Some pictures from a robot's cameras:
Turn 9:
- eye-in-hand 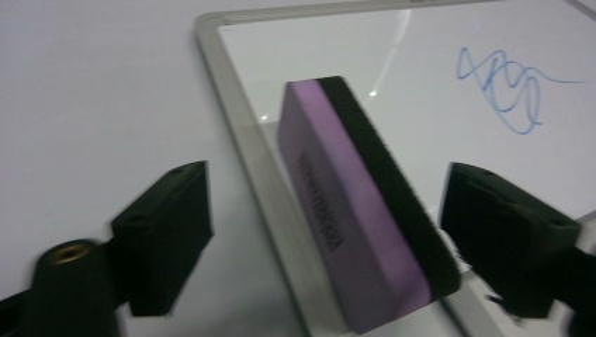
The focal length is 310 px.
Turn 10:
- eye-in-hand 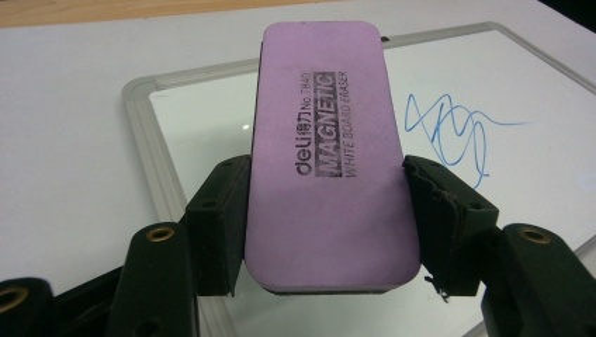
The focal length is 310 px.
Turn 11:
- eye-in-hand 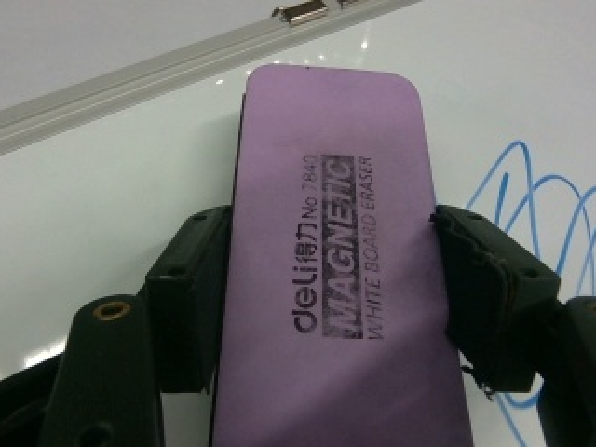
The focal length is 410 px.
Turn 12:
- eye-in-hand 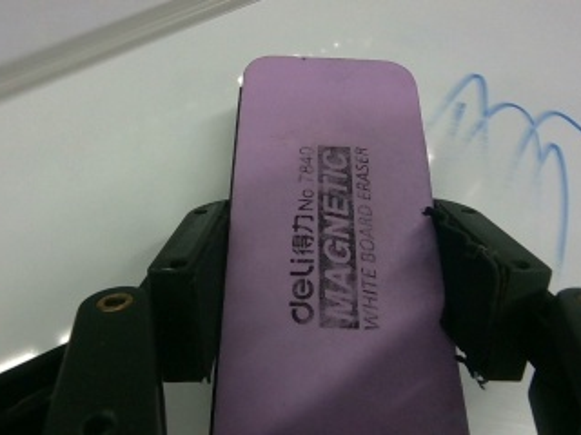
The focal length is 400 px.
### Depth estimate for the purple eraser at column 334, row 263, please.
I'd estimate 8.3 cm.

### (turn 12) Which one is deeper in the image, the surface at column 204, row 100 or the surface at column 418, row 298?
It would be the surface at column 204, row 100.

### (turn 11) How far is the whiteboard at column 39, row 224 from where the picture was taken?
12.3 cm.

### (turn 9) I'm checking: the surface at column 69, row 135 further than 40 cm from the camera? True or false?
False.

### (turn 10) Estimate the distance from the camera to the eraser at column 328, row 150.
Maybe 9.3 cm.

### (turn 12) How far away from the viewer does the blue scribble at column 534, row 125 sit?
Looks like 14.2 cm.

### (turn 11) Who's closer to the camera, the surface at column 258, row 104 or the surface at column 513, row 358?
The surface at column 513, row 358 is in front.

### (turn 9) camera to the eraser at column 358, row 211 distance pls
Approximately 11.1 cm.

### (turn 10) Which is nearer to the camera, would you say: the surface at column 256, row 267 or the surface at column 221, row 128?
It looks like the surface at column 256, row 267 is nearer.

